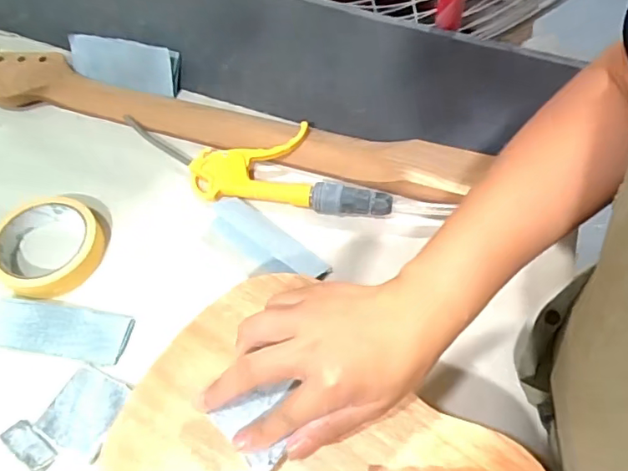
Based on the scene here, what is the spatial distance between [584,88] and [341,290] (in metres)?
0.192

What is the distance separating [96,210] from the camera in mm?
512

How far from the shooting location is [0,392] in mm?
415

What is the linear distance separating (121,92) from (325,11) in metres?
0.244

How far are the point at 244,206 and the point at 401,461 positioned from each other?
0.275 meters

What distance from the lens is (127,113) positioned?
0.570 meters

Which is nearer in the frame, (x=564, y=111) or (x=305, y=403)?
(x=305, y=403)

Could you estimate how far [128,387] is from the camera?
410 mm

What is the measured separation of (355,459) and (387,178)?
10.84 inches

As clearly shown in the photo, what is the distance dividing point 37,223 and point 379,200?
0.321m

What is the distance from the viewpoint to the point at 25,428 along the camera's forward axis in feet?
1.281

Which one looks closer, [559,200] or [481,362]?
[559,200]

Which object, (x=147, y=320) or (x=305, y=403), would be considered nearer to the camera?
(x=305, y=403)

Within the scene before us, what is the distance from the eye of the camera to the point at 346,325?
30.1cm

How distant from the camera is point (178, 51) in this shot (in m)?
0.577

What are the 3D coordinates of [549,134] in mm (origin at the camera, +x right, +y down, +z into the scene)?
(143, -61, 322)

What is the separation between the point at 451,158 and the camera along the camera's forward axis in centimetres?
51.1

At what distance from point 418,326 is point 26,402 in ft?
1.022

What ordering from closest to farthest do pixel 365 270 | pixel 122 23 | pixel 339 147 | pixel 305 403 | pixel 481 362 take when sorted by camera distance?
1. pixel 305 403
2. pixel 481 362
3. pixel 365 270
4. pixel 339 147
5. pixel 122 23

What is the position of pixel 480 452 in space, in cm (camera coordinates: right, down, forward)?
(10.3, 13.4, 32.6)

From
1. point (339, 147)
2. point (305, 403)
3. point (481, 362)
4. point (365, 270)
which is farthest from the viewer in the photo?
point (339, 147)

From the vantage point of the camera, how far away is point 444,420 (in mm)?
334

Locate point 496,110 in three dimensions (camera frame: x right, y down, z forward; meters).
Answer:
(0.169, -0.116, 0.490)
